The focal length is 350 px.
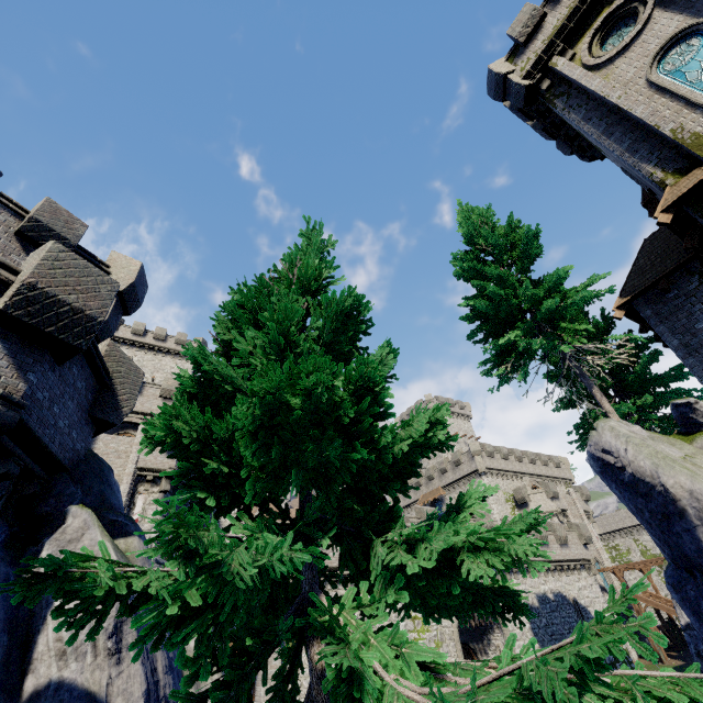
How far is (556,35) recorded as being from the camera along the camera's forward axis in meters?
16.0

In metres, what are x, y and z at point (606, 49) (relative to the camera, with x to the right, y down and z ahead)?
(10.50, -12.40, 14.45)

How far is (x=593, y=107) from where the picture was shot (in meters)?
14.2

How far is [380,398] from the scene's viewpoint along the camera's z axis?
3.52 m

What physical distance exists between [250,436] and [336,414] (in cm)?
85

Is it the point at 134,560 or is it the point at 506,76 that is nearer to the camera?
the point at 134,560

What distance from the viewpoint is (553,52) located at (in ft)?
52.7

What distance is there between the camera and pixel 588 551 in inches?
1379

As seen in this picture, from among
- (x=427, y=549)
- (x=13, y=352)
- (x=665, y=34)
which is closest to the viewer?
(x=427, y=549)

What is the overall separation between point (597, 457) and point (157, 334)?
1907 inches

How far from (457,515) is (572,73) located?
18.8m

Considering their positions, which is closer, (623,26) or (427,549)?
(427,549)

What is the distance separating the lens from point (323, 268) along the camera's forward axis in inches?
242

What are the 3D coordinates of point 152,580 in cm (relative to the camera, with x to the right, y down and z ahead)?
(-136, 157, 240)

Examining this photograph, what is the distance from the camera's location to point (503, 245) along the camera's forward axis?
14.2m

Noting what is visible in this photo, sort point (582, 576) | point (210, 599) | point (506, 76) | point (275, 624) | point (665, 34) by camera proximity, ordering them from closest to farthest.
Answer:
1. point (210, 599)
2. point (275, 624)
3. point (665, 34)
4. point (506, 76)
5. point (582, 576)

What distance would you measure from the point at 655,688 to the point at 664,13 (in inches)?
777

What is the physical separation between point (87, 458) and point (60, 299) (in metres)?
4.23

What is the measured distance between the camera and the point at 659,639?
112 centimetres

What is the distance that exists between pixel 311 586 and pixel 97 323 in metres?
6.35

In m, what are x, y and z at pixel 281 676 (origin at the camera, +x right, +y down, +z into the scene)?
(-0.71, 3.31, 3.58)

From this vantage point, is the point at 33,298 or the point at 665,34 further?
the point at 665,34

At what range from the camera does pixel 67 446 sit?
7.58 meters
